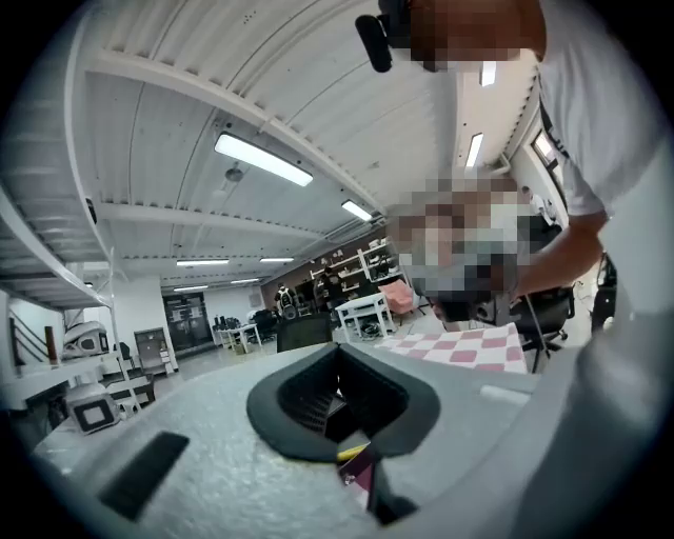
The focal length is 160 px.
Could you estimate how far the spot at pixel (x=347, y=286) is from the camera? [meters] Answer in a sentence.
Answer: Relative to the camera, the spot at pixel (x=347, y=286) sits at a depth of 4.96 m.
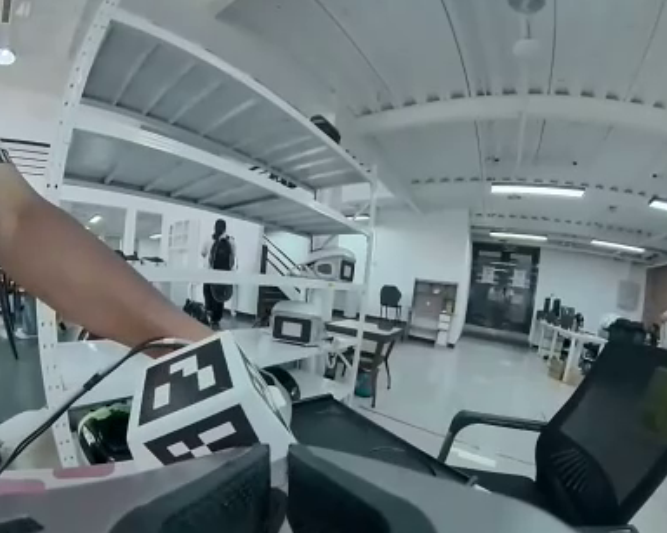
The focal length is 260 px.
Could you estimate how far the spot at pixel (x=202, y=235) is from the camera? [meters] Answer in a sentence.
Answer: Relative to the camera, the spot at pixel (x=202, y=235) sits at a depth of 4.92 m.
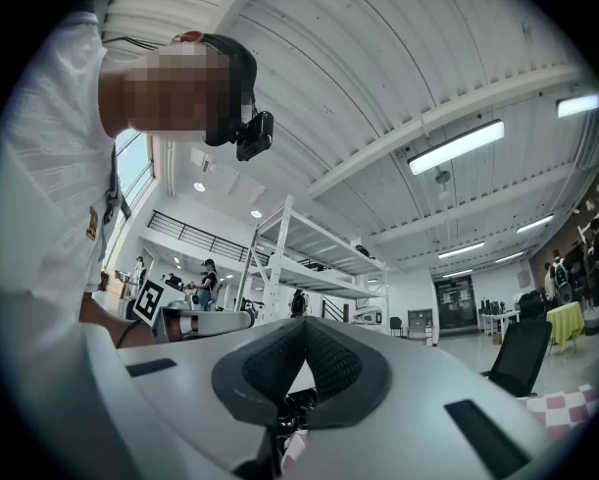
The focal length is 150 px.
Could you estimate how far the spot at pixel (x=414, y=279) is from the camera? [meters] Answer in a sentence.
Answer: Relative to the camera, the spot at pixel (x=414, y=279) sits at a depth of 4.52 m.
